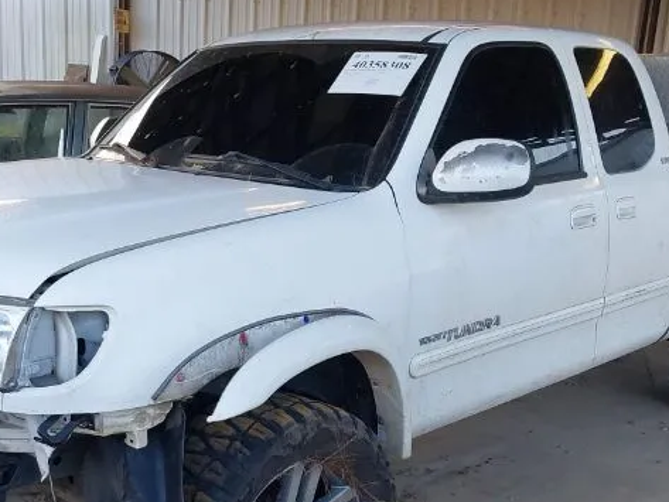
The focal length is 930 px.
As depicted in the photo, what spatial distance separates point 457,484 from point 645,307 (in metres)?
1.15

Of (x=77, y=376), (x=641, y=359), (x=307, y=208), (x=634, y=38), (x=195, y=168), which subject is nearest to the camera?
(x=77, y=376)

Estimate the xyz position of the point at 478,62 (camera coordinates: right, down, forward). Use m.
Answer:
(0.52, -0.68, 3.46)

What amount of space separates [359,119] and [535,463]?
6.99 feet

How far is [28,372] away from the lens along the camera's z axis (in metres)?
2.19

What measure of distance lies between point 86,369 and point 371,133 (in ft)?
4.58

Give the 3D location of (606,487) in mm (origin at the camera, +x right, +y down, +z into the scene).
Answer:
(1250, 1089, 4256)

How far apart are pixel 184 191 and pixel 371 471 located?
3.46ft

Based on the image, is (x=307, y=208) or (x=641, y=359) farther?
(x=641, y=359)

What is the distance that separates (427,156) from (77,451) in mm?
1492

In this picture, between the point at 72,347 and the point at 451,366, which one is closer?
the point at 72,347

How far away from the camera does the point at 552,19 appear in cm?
1080

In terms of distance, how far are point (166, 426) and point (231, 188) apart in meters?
0.94

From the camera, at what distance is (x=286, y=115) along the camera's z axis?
3.45 metres

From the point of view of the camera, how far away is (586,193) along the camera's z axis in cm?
369

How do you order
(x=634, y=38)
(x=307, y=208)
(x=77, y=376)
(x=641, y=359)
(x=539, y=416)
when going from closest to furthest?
(x=77, y=376) < (x=307, y=208) < (x=539, y=416) < (x=641, y=359) < (x=634, y=38)

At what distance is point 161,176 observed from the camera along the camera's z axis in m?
3.27

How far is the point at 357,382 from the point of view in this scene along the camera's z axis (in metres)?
3.03

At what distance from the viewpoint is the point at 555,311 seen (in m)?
3.58

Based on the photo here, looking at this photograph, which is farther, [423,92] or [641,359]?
[641,359]

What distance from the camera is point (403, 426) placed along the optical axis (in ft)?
9.84

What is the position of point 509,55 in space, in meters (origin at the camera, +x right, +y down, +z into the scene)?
(0.66, -0.73, 3.59)

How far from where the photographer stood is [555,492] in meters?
4.17
